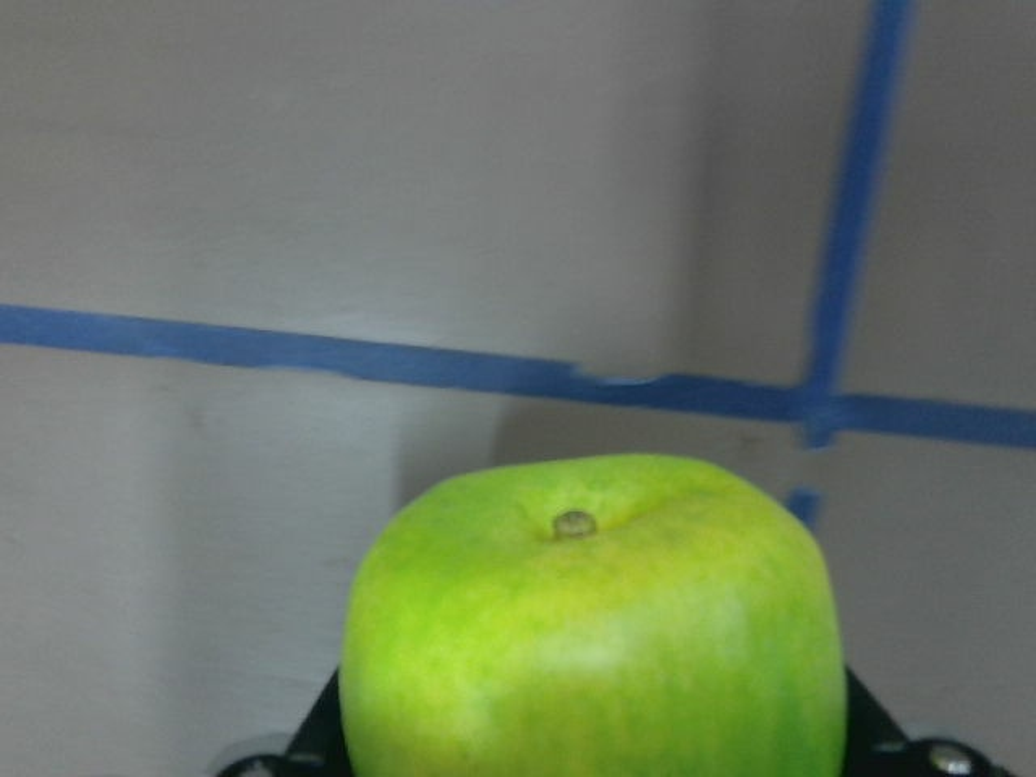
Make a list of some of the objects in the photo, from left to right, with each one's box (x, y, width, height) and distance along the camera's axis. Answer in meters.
blue tape: [0, 304, 796, 118]; 0.192 m
blue tape: [785, 486, 37, 45]; 0.199 m
blue tape: [801, 0, 112, 447]; 0.184 m
blue tape: [840, 395, 196, 53]; 0.196 m

